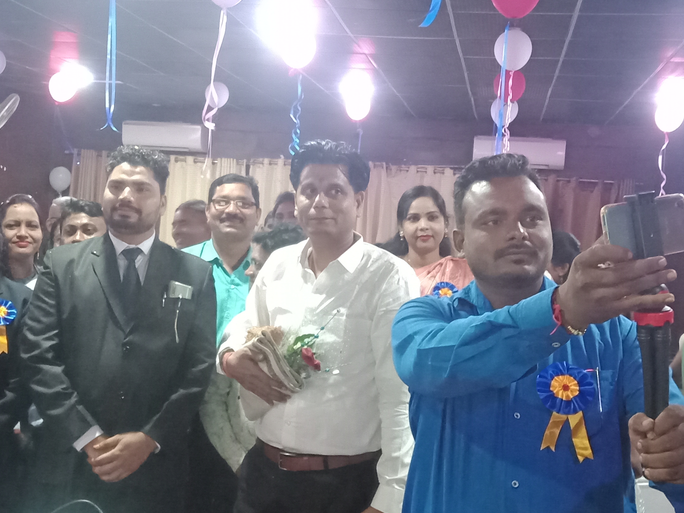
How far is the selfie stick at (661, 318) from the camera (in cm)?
139.0
